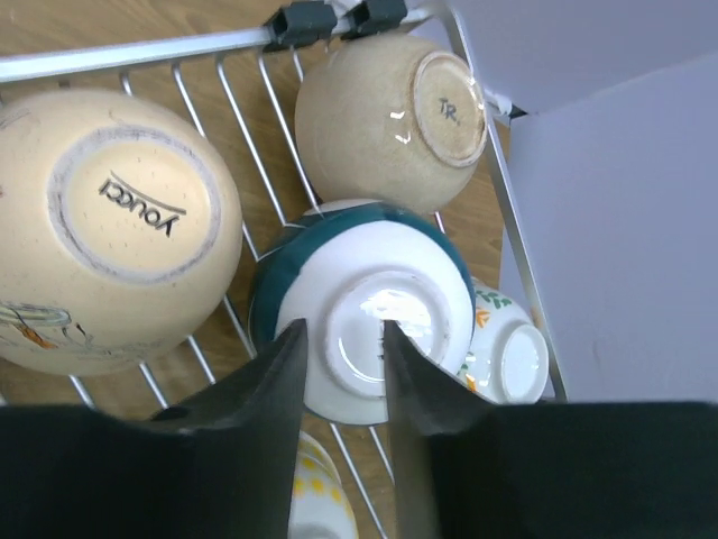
In which direction and by how much should the end effector translate sideways to align with the tan bowl at pixel (120, 212) (cm)? A rough figure will do.

7 centimeters left

